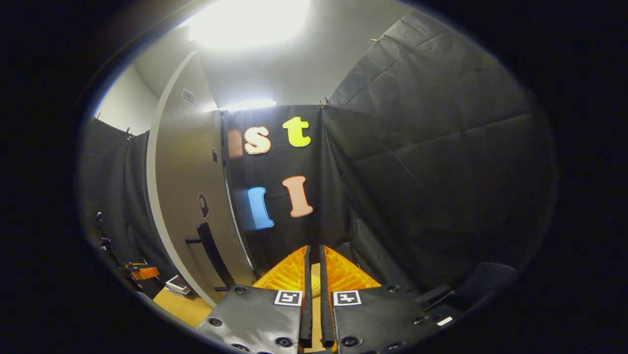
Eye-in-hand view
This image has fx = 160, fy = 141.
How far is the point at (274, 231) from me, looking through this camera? Measured from the camera, the point at (274, 231) is 93.2 centimeters away.
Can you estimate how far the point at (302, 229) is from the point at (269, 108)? The distance of the point at (269, 108) from the point at (302, 229) is about 106.7 centimeters.
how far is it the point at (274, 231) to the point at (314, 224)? The point at (314, 224) lies at a distance from the point at (274, 231) of about 27.7 centimeters.
